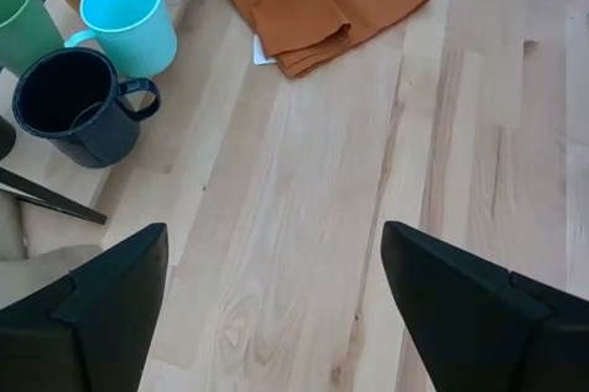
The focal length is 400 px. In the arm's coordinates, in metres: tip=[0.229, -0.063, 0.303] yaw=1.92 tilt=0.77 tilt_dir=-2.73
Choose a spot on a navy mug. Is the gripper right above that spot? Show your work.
Navy mug: pixel (73, 111)
Going straight down, the gripper lands at: (270, 321)
Gap right in the picture: about -0.213 m
Gap up in the picture: about 0.216 m
Picture right, in the arm's axes = (cos(yaw), sin(yaw)) = (cos(1.92), sin(1.92)) = (-0.342, 0.940)
Picture up, in the arm's axes = (-sin(yaw), cos(yaw)) = (-0.940, -0.342)
Move = gap right * picture right + gap up * picture up = -0.213 * (-0.342, 0.940) + 0.216 * (-0.940, -0.342) = (-0.130, -0.274) m
New position = tip + move = (0.229, -0.063) + (-0.130, -0.274) = (0.099, -0.337) m
Distance to move = sqrt((-0.130)^2 + (-0.274)^2) = 0.303 m
Lined up (within 0.02 m)? 0.303 >= 0.02, so no
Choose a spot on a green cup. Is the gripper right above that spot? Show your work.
Green cup: pixel (5, 31)
Going straight down, the gripper lands at: (270, 321)
Gap right in the picture: about -0.242 m
Gap up in the picture: about 0.247 m
Picture right, in the arm's axes = (cos(yaw), sin(yaw)) = (cos(1.92), sin(1.92)) = (-0.342, 0.940)
Picture up, in the arm's axes = (-sin(yaw), cos(yaw)) = (-0.940, -0.342)
Move = gap right * picture right + gap up * picture up = -0.242 * (-0.342, 0.940) + 0.247 * (-0.940, -0.342) = (-0.149, -0.312) m
New position = tip + move = (0.229, -0.063) + (-0.149, -0.312) = (0.080, -0.375) m
Distance to move = sqrt((-0.149)^2 + (-0.312)^2) = 0.346 m
Lined up (within 0.02 m)? 0.346 >= 0.02, so no
